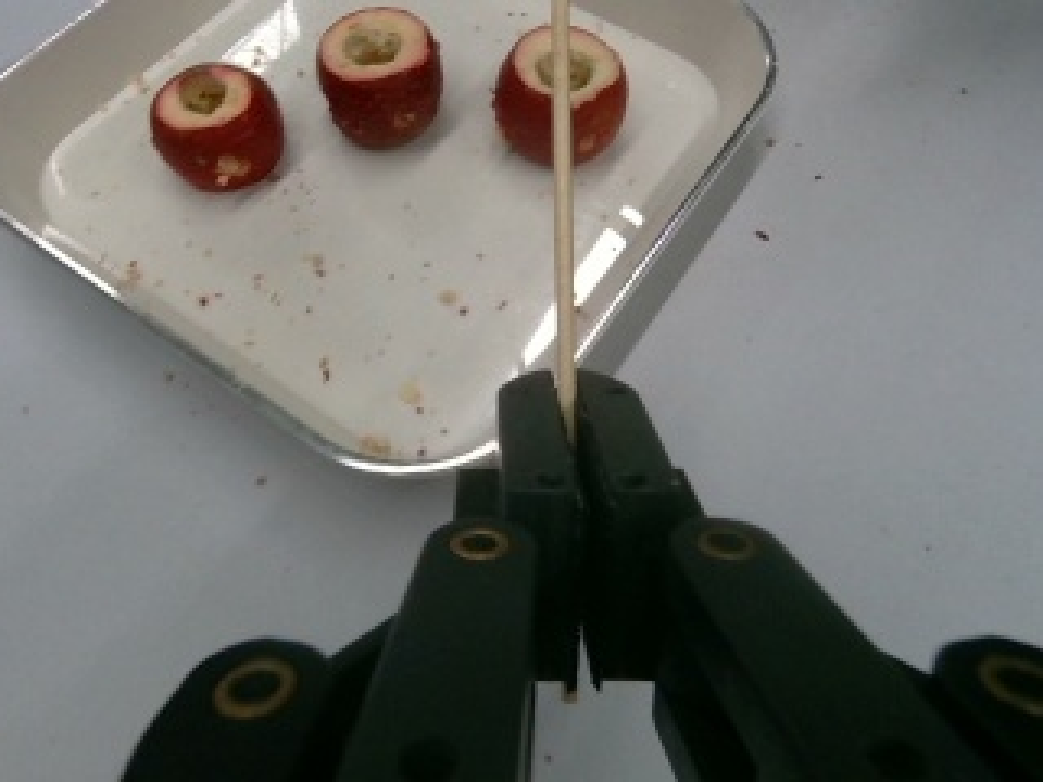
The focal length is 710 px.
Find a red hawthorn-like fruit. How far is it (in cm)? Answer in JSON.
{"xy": [216, 115], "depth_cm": 15.5}
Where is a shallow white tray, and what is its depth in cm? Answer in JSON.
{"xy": [347, 285], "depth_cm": 15.9}
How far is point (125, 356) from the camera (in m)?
0.155
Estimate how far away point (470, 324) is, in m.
0.155
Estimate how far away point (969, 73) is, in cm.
19.0
